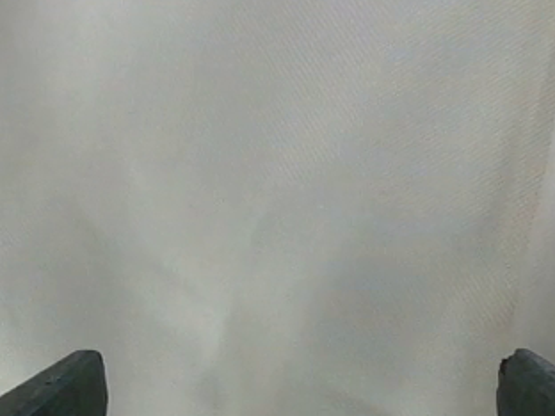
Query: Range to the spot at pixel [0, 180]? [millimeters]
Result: Roughly 192 mm from the viewpoint.
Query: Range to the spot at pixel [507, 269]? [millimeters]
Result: Roughly 167 mm from the viewpoint.
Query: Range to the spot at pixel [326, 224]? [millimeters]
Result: Roughly 179 mm from the viewpoint.
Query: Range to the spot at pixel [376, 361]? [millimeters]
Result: Roughly 178 mm from the viewpoint.
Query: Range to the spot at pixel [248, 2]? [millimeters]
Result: Roughly 180 mm from the viewpoint.
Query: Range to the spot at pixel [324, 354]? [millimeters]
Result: Roughly 181 mm from the viewpoint.
